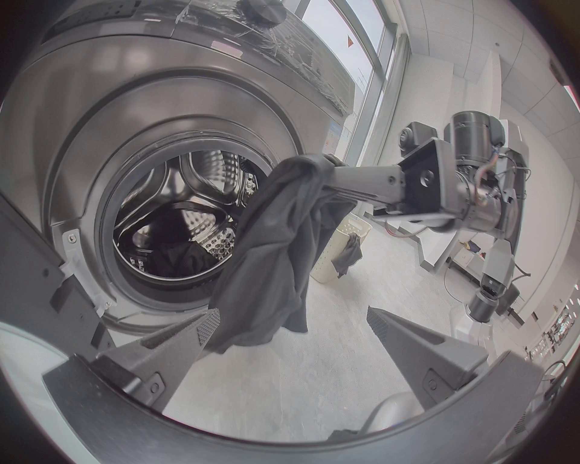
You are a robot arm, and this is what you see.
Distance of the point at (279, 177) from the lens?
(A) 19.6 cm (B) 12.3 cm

(B) 12.3 cm

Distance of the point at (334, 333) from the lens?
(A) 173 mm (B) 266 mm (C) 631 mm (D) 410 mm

(C) 631 mm

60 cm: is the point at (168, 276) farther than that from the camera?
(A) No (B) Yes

(A) No

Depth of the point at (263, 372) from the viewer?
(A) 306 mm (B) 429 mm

(B) 429 mm

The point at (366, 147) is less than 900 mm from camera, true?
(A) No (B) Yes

(A) No

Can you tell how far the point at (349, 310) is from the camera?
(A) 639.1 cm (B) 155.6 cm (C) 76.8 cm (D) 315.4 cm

(C) 76.8 cm

